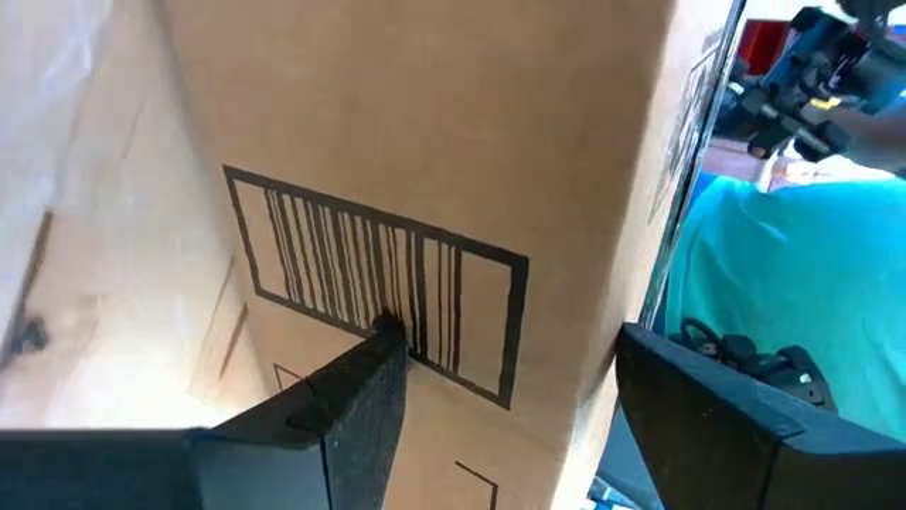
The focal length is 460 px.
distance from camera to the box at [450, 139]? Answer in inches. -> Roughly 2.9 in.
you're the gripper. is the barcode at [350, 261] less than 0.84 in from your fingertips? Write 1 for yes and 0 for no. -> 0
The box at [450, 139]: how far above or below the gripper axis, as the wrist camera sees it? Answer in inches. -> 1.9 in up.
